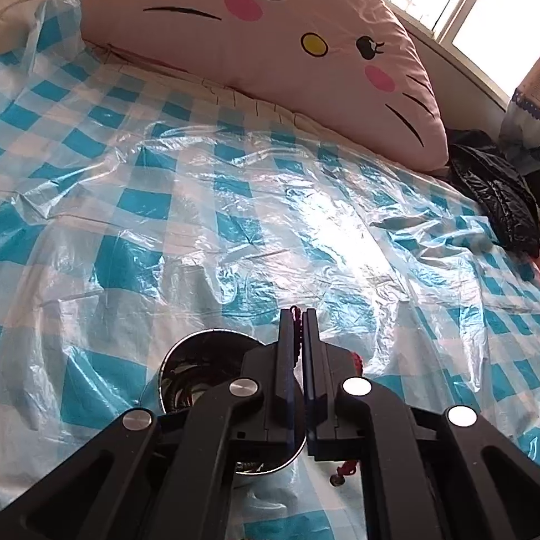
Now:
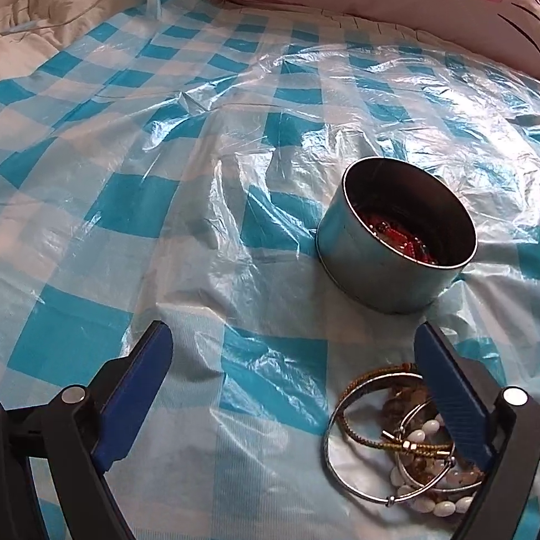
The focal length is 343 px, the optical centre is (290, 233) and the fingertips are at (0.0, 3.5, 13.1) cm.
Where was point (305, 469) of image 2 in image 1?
out of view
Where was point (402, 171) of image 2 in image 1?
[231, 341]
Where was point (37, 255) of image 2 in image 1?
out of view
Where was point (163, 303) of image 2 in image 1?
out of view
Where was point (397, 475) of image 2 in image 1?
out of view
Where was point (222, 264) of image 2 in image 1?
[44, 446]
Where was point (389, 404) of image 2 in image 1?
out of view
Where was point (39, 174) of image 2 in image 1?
out of view
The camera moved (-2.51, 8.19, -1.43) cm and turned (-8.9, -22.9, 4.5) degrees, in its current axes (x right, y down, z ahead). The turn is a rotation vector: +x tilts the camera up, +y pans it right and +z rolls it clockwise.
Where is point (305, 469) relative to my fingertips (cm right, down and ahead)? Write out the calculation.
Match in image 1: out of view, so can't triangulate
Estimated depth ≈ 11.3 cm
Right of the camera ≈ 0.6 cm
Down from the camera ≈ 9.4 cm
From the fingertips = (right, down, depth) - fingertips = (0.6, 9.4, 11.3) - (0.0, 3.5, 13.1) = (0.6, 5.9, -1.8) cm
Between the fingers? no
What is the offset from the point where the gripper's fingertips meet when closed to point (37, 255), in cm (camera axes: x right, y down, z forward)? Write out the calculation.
Match in image 1: out of view, so can't triangulate
Estimated depth ≈ 16.1 cm
Right of the camera ≈ -14.9 cm
Down from the camera ≈ 1.3 cm
From the fingertips = (right, down, depth) - fingertips = (-14.9, 1.3, 16.1) - (0.0, 3.5, 13.1) = (-14.9, -2.2, 3.0) cm
Between the fingers? no
